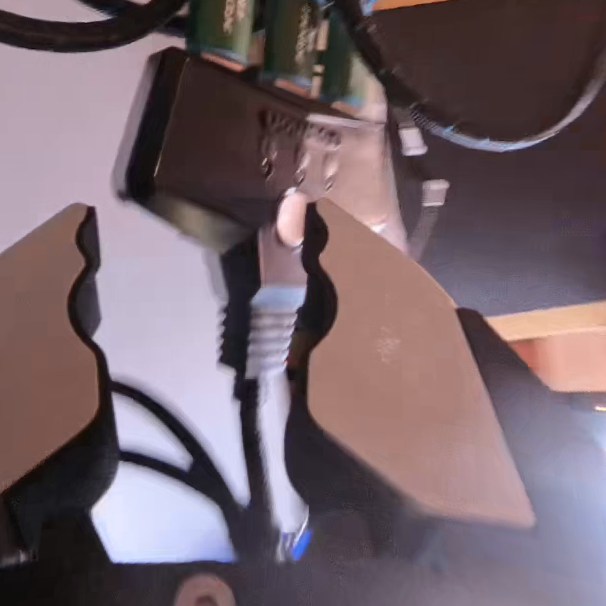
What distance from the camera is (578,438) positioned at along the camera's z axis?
0.081 meters

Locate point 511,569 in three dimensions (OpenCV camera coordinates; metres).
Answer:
(0.021, 0.027, 0.065)

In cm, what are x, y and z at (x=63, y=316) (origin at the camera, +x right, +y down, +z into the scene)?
(-4.2, 0.2, 8.4)

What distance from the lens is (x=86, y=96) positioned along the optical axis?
0.281 m

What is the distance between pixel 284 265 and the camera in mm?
141

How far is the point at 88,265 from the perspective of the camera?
0.319 feet

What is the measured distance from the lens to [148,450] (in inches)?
12.70

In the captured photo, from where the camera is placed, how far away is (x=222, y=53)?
4.84 inches

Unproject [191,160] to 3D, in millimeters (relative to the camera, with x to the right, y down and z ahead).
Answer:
(-27, -34, 118)

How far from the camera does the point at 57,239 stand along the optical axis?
0.331 ft

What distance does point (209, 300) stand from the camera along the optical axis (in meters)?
0.462

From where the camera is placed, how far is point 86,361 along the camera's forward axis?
77 mm
